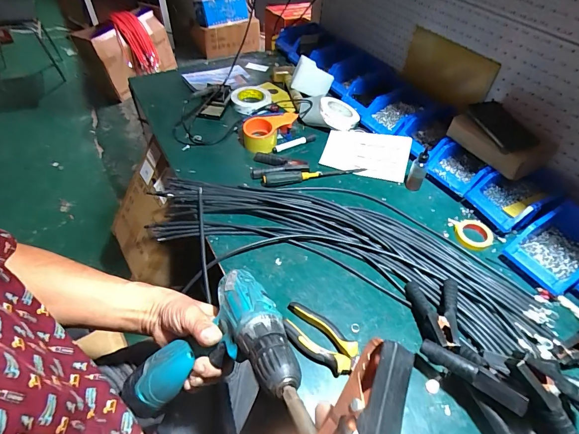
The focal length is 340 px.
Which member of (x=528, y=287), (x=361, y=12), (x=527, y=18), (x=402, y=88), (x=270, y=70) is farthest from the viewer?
(x=270, y=70)

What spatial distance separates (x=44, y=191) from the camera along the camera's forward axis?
1.756 m

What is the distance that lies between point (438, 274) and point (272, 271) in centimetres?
30.9

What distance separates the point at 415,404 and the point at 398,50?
0.970 meters

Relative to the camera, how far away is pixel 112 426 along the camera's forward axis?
0.342 meters

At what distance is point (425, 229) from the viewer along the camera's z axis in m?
0.717

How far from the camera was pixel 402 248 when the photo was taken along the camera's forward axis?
672mm

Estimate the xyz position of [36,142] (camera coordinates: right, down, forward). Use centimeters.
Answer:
(-138.8, -41.1, 184.8)

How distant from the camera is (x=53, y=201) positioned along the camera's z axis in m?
1.747

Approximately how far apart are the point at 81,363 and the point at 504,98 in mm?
946

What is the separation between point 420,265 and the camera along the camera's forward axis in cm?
64.3

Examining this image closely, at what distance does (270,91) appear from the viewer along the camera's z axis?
106.0 centimetres

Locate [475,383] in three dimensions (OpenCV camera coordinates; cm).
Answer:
(25.2, 22.6, 45.7)

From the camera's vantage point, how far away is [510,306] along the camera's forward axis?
1.931ft

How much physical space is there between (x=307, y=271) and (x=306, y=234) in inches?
3.36

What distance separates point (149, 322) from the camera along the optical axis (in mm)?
423

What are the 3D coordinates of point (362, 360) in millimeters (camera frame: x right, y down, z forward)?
(51, 100, 236)

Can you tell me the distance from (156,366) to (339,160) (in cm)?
63.9

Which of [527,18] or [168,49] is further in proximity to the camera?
[168,49]

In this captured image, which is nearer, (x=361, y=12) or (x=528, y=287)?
(x=528, y=287)

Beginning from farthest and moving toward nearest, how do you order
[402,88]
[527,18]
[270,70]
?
1. [270,70]
2. [402,88]
3. [527,18]

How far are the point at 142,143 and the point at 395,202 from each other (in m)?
1.622

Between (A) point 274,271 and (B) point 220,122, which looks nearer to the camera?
(A) point 274,271
